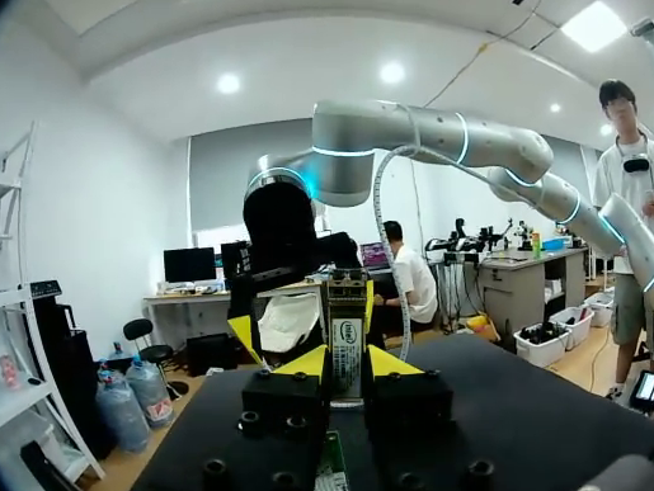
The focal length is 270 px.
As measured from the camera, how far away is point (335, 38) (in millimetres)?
1526

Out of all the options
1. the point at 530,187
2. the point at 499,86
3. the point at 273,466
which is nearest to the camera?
the point at 273,466

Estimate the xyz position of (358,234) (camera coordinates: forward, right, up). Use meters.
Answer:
(3.019, 0.359, 0.130)

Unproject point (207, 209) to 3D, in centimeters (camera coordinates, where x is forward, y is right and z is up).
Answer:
(305.6, -148.0, 43.6)

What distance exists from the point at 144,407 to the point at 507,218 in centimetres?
420.9

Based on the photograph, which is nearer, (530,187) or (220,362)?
(530,187)

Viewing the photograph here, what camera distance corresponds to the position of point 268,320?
6.705 feet

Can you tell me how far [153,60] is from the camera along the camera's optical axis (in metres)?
1.312

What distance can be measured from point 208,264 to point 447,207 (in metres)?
2.875

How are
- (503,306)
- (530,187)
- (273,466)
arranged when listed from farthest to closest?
(503,306) > (530,187) > (273,466)

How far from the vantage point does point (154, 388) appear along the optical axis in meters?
1.230

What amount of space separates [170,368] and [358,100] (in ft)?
9.352

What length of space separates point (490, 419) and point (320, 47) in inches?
88.46

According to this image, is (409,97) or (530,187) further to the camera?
(409,97)

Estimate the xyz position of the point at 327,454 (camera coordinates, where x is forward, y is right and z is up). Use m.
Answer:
(0.153, -0.003, -0.154)

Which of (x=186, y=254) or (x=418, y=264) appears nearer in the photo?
(x=418, y=264)

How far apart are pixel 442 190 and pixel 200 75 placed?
9.574 feet

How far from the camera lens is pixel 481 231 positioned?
193.7 centimetres

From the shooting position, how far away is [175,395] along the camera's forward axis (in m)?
1.641

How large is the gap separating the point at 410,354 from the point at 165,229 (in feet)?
10.393

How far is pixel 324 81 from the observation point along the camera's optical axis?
215.1 centimetres

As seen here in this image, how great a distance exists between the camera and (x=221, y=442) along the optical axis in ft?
1.016

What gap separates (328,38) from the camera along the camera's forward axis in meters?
1.525
